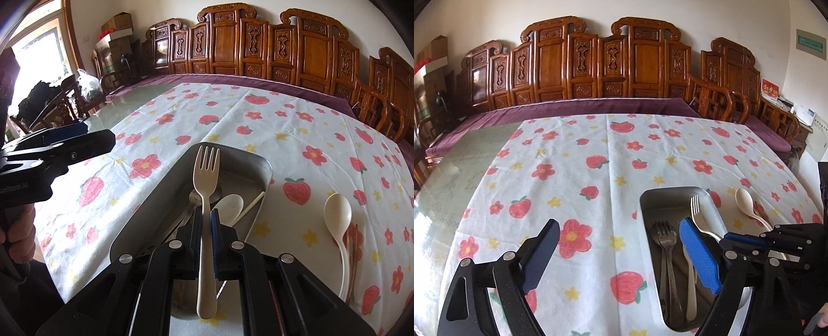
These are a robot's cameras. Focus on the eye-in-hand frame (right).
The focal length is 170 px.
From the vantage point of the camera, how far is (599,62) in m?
1.058

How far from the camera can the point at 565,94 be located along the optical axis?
1145 mm

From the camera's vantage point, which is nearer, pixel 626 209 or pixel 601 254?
pixel 601 254

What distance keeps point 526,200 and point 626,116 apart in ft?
1.495

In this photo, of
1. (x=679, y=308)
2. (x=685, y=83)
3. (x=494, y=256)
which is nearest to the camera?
(x=679, y=308)

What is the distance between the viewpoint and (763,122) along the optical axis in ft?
3.789

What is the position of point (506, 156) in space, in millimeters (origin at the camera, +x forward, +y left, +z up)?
(413, 329, 37)

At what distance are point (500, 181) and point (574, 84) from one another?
3.326 ft

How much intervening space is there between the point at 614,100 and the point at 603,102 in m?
0.081

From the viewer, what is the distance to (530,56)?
97.5 cm

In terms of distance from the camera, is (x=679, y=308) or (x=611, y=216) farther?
(x=611, y=216)

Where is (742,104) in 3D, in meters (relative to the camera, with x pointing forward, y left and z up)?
(0.739, -0.683, 0.366)

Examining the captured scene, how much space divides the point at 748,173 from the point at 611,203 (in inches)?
15.56

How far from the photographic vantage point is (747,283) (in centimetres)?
5.0

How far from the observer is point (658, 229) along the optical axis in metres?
0.258

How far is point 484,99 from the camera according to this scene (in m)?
1.055

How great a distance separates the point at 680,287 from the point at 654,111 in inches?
36.54

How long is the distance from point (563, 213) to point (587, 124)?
35.2 cm

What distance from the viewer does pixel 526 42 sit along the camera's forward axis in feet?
2.978

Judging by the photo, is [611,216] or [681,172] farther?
[681,172]

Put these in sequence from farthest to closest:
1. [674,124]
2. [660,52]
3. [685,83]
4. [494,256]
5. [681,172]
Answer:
[685,83], [660,52], [674,124], [681,172], [494,256]

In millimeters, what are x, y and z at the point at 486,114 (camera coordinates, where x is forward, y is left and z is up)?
(1032, 1093, 451)

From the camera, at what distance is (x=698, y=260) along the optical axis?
0.252ft
